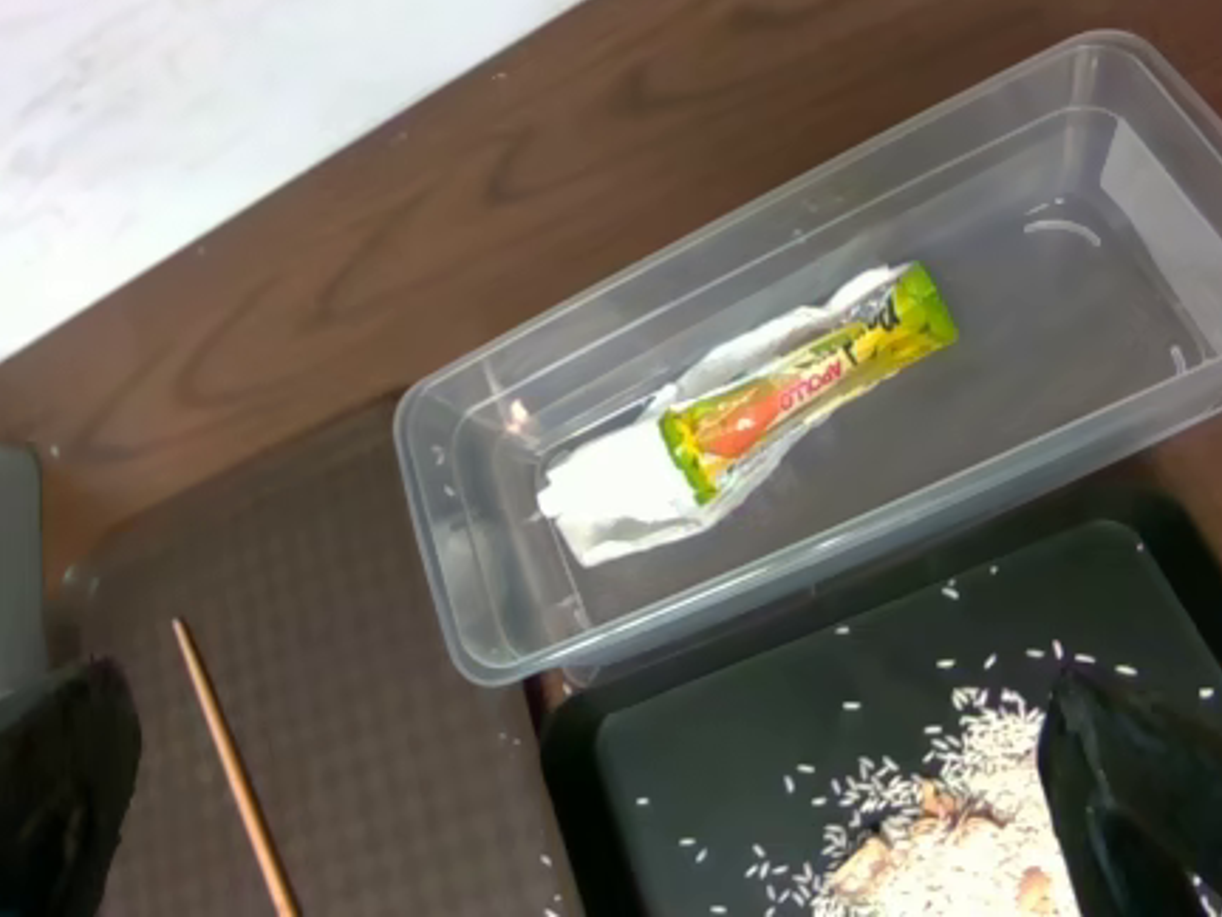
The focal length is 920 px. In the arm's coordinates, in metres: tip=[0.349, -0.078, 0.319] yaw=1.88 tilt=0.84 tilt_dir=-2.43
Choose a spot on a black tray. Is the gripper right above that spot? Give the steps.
Black tray: pixel (702, 745)
Going straight down, the gripper lands at: (891, 720)
Error right in the picture: about -0.081 m
Error up in the picture: about -0.012 m
Picture right, in the arm's axes = (cos(yaw), sin(yaw)) = (cos(1.88), sin(1.88)) = (-0.304, 0.953)
Picture up, in the arm's axes = (-sin(yaw), cos(yaw)) = (-0.953, -0.304)
Move = error right * picture right + error up * picture up = -0.081 * (-0.304, 0.953) + (-0.012) * (-0.953, -0.304) = (0.036, -0.074) m
New position = tip + move = (0.349, -0.078) + (0.036, -0.074) = (0.385, -0.152) m
Distance to move = sqrt(0.036^2 + (-0.074)^2) = 0.082 m
Lined up (within 0.02 m)? 0.082 >= 0.02, so no
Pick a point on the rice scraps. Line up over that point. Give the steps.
Rice scraps: pixel (957, 805)
Going straight down, the gripper lands at: (891, 720)
Error right in the picture: about 0.022 m
Error up in the picture: about -0.032 m
Picture right, in the arm's axes = (cos(yaw), sin(yaw)) = (cos(1.88), sin(1.88)) = (-0.304, 0.953)
Picture up, in the arm's axes = (-sin(yaw), cos(yaw)) = (-0.953, -0.304)
Move = error right * picture right + error up * picture up = 0.022 * (-0.304, 0.953) + (-0.032) * (-0.953, -0.304) = (0.024, 0.031) m
New position = tip + move = (0.349, -0.078) + (0.024, 0.031) = (0.373, -0.047) m
Distance to move = sqrt(0.024^2 + 0.031^2) = 0.039 m
Lined up already (within 0.02 m)? 0.039 >= 0.02, so no
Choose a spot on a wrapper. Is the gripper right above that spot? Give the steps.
Wrapper: pixel (770, 408)
Going straight down, the gripper lands at: (891, 720)
Error right in the picture: about -0.036 m
Error up in the picture: about 0.131 m
Picture right, in the arm's axes = (cos(yaw), sin(yaw)) = (cos(1.88), sin(1.88)) = (-0.304, 0.953)
Picture up, in the arm's axes = (-sin(yaw), cos(yaw)) = (-0.953, -0.304)
Move = error right * picture right + error up * picture up = -0.036 * (-0.304, 0.953) + 0.131 * (-0.953, -0.304) = (-0.114, -0.074) m
New position = tip + move = (0.349, -0.078) + (-0.114, -0.074) = (0.235, -0.152) m
Distance to move = sqrt((-0.114)^2 + (-0.074)^2) = 0.136 m
Lined up (within 0.02 m)? 0.136 >= 0.02, so no
